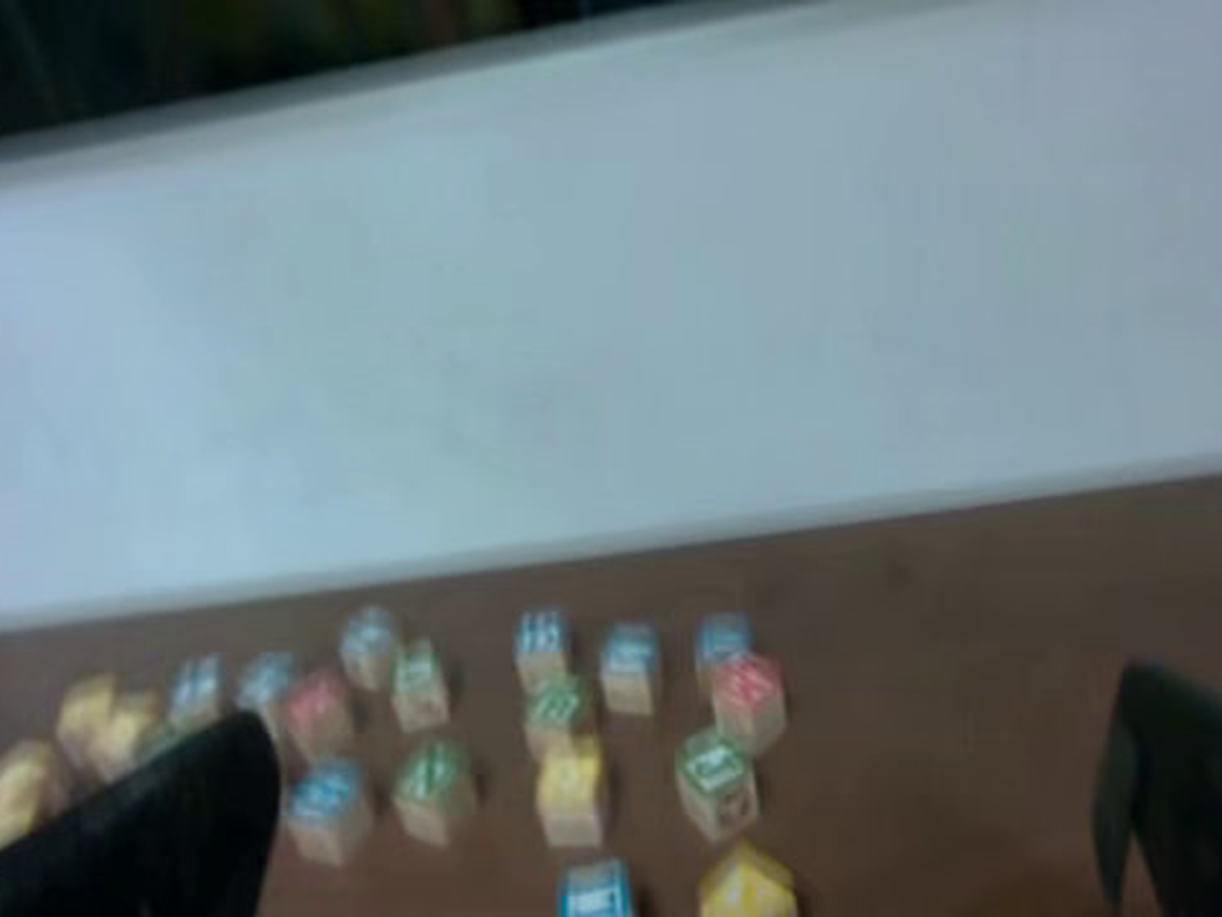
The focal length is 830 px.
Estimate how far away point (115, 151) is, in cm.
57.4
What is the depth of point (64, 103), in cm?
65.9
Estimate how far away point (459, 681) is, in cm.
55.8
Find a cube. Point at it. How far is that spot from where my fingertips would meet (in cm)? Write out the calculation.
Where the fingertips would meet: at (665, 758), depth ≈ 9.5 cm
Cube: at (711, 762), depth ≈ 41.4 cm
Forward = object depth − fingertip depth = 41.4 − 9.5 = 31.9 cm
Right of the fingertips ≈ 2.3 cm
Down from the fingertips ≈ 12.0 cm
Straight-line distance = √(forward² + right² + down²) = √(31.9² + 2.3² + 12.0²) = 34.2 cm
